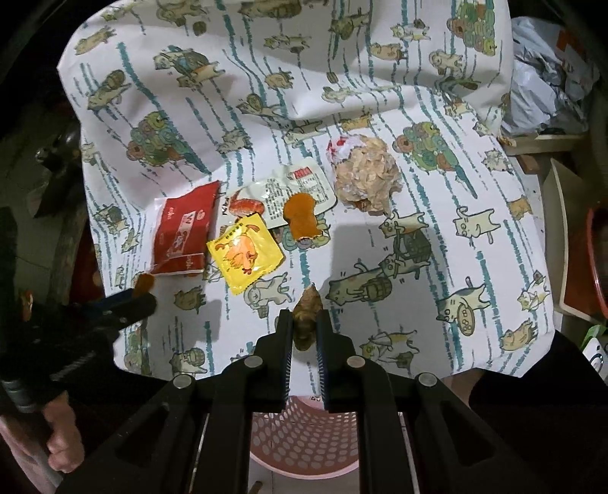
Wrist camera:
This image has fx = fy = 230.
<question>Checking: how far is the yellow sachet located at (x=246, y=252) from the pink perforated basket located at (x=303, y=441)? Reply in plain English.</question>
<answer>Estimated: 14.2 inches.</answer>
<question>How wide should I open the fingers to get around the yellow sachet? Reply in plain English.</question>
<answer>That'd be about 2.3 inches.</answer>
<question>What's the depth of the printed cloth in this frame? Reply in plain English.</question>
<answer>Roughly 6.4 inches from the viewpoint.</answer>
